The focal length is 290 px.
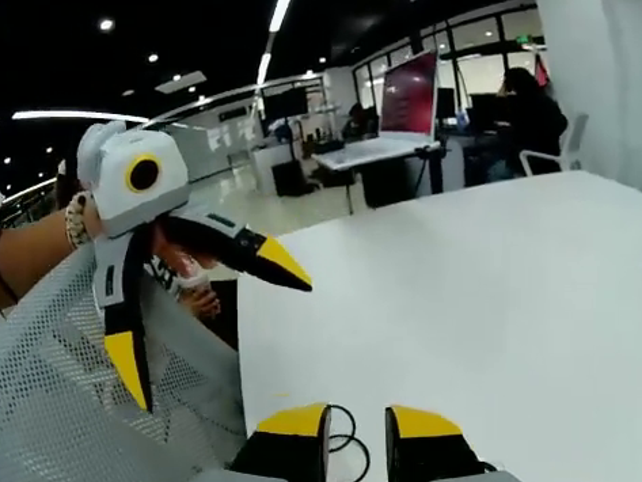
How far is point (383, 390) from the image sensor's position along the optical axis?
21.1 centimetres

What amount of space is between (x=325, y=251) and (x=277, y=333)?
0.189 m

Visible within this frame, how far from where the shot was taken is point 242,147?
5057 mm

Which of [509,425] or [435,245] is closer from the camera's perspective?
[509,425]

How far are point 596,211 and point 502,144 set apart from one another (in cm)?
157.6

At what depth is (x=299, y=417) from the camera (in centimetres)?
9.0

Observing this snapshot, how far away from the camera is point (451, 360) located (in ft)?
0.722

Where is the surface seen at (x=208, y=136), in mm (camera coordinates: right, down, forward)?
(-2170, -1986, 4919)

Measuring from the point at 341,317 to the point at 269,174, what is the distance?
372.0 centimetres

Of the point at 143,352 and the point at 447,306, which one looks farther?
the point at 447,306

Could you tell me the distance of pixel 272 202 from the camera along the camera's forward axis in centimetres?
363.8

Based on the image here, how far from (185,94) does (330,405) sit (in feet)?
19.009

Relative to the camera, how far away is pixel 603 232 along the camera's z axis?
336 millimetres

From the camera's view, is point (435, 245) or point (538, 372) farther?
point (435, 245)

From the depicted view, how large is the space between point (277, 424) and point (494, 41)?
13.211 feet

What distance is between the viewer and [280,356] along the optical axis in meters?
0.273

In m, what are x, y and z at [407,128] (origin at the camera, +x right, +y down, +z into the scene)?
(0.221, -0.302, 0.694)

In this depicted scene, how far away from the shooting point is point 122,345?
5.38 inches

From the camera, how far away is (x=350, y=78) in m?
4.965

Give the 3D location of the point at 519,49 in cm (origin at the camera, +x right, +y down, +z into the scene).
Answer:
(212.0, -227.3, 213.7)

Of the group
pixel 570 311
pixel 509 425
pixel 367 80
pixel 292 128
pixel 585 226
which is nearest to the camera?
pixel 509 425

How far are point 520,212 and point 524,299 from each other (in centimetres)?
29.3

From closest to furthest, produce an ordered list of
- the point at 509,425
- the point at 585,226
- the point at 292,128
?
the point at 509,425, the point at 585,226, the point at 292,128
